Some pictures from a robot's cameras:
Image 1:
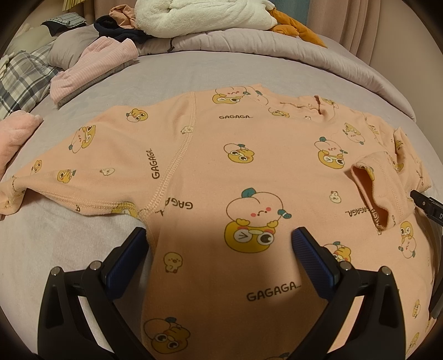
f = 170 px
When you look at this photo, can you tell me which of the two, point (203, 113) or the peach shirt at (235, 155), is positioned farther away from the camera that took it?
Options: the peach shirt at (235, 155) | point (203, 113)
point (203, 113)
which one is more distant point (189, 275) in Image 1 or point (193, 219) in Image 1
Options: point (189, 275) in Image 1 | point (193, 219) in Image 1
point (193, 219) in Image 1
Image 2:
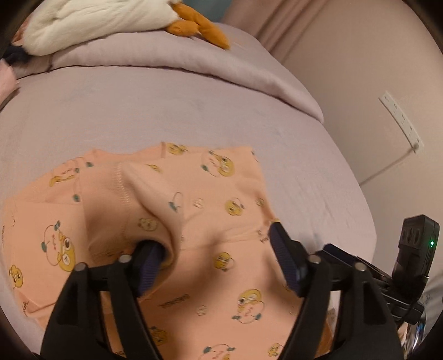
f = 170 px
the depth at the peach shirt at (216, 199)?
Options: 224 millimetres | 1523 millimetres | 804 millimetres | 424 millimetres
224 millimetres
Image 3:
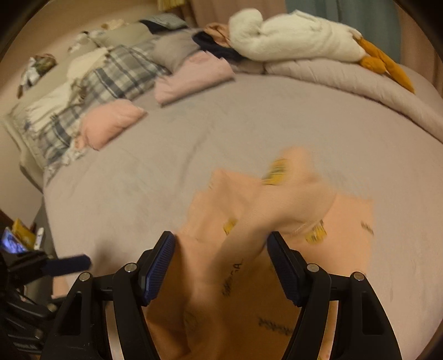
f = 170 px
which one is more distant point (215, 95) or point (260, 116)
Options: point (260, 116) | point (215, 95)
point (215, 95)
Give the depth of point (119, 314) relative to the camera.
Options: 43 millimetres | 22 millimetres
43 millimetres
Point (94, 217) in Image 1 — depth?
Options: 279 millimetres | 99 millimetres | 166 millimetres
99 millimetres
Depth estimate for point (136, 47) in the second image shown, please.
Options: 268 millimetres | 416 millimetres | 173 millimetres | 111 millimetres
268 millimetres
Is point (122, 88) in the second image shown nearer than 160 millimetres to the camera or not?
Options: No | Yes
No
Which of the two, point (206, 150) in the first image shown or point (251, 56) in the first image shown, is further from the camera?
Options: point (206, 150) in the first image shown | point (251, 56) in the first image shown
point (251, 56) in the first image shown
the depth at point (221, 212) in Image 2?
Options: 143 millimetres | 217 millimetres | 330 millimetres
217 millimetres
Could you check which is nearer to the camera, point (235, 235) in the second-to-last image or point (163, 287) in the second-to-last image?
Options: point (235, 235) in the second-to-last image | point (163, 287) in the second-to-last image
point (163, 287) in the second-to-last image
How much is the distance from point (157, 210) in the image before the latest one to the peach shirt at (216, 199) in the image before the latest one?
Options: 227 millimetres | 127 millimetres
127 millimetres
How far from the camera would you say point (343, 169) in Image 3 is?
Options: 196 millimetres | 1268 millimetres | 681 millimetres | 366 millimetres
196 millimetres
